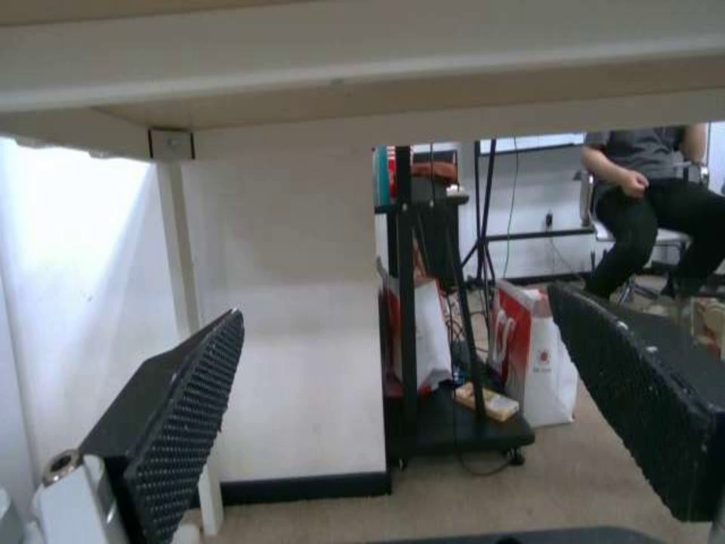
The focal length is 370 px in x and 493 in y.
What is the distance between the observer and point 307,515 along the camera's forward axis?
0.912m

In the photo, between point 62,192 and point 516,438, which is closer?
point 62,192

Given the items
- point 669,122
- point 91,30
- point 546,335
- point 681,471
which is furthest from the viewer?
point 546,335

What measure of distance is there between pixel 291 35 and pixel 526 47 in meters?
0.188

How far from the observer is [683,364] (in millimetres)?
72

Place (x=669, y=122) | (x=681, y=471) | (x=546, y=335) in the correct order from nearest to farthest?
(x=681, y=471) → (x=669, y=122) → (x=546, y=335)

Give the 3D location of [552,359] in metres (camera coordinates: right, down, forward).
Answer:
(0.590, 0.188, 1.123)

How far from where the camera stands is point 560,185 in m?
2.860

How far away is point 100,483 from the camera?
0.067 m

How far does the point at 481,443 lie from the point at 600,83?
27.90 inches

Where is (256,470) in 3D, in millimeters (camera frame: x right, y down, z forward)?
(-271, 374, 947)

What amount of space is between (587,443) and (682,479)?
1.223 metres

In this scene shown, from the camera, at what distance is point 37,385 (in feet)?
3.029

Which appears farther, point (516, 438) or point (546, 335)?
point (546, 335)

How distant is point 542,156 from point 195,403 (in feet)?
10.423

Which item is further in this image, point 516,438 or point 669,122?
point 516,438

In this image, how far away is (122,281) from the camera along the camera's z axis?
2.910 feet

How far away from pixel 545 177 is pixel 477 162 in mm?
687

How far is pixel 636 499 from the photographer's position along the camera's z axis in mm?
873

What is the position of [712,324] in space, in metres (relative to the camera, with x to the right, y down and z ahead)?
(1.290, 0.126, 1.326)

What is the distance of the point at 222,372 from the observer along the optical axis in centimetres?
10.5

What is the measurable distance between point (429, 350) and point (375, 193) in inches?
15.77

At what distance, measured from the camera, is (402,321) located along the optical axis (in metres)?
1.017
